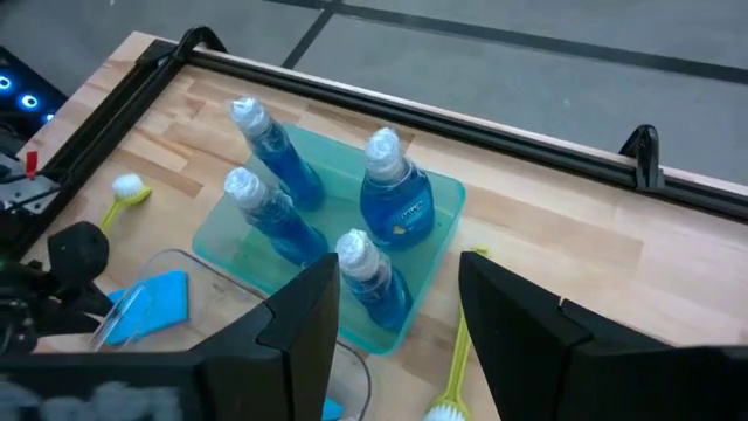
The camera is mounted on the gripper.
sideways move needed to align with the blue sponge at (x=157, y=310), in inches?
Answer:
10.5 inches left.
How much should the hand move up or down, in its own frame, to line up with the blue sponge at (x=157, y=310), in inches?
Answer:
8.5 inches down.
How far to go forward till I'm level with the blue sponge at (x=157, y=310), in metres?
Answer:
Around 0.281 metres.
